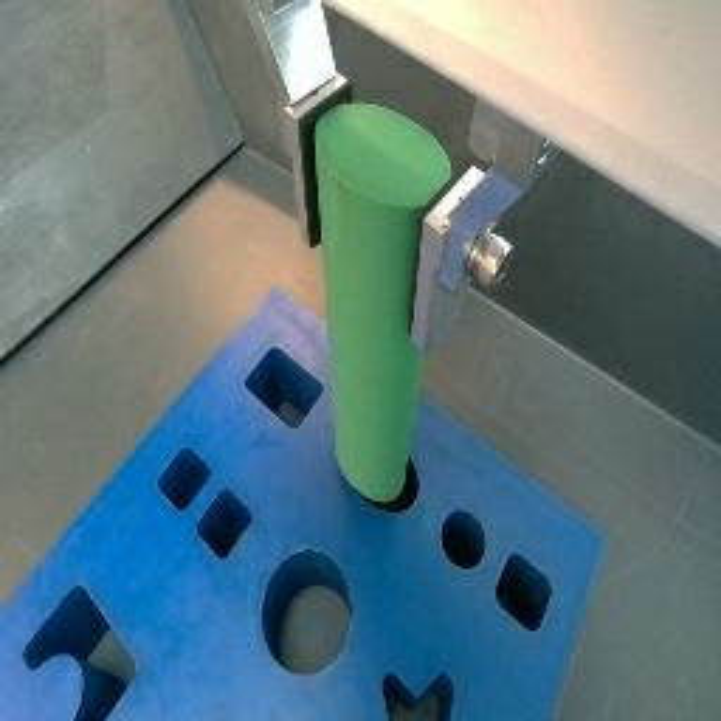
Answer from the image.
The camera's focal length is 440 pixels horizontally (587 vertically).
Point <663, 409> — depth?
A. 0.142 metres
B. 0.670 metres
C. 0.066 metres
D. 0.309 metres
D
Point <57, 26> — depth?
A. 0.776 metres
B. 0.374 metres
B
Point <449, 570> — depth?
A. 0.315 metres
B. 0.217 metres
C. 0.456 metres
B
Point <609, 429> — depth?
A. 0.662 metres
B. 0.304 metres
B
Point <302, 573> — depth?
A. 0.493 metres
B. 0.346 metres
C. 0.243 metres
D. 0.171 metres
C
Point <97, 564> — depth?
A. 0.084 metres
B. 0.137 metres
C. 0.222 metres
C
